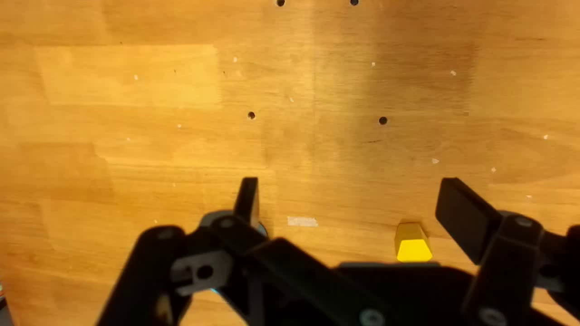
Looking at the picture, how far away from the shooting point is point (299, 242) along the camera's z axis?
45.6cm

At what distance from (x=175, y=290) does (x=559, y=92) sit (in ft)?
1.310

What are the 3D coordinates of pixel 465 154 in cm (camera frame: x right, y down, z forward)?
(19.5, -1.1, 37.2)

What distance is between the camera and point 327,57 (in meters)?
0.377

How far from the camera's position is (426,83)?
1.184ft

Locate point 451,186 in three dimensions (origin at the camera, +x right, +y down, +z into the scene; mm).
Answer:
(72, 10, 148)

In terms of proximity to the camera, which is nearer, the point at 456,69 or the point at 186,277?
the point at 186,277

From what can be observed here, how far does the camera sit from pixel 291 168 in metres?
0.427

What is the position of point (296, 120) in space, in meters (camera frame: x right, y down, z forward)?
(0.006, -0.054, 0.406)

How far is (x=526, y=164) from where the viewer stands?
36.0 cm

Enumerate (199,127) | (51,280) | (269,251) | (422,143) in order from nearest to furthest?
(269,251) < (422,143) < (199,127) < (51,280)

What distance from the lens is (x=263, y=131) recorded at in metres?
0.421

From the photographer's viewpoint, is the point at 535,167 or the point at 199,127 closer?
the point at 535,167

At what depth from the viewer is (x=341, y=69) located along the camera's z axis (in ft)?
1.237

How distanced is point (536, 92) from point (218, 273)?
37.2cm

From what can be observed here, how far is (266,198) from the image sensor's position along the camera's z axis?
448mm

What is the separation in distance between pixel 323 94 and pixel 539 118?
0.744ft

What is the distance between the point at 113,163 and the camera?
19.30 inches

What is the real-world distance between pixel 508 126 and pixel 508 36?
0.300ft

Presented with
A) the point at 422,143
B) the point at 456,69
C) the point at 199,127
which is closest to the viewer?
the point at 456,69

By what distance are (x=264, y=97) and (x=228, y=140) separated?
0.250 ft

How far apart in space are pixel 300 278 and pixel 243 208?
50 mm
